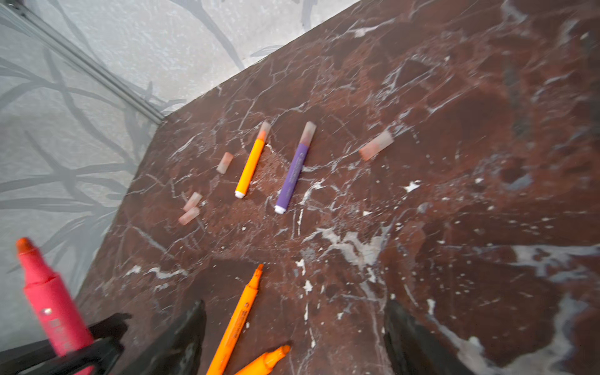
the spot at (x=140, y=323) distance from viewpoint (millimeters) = 331
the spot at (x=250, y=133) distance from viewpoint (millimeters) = 407
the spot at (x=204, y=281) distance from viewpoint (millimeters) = 299
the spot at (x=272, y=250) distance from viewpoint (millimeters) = 264
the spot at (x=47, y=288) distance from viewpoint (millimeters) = 122
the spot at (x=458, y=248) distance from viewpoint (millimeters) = 172
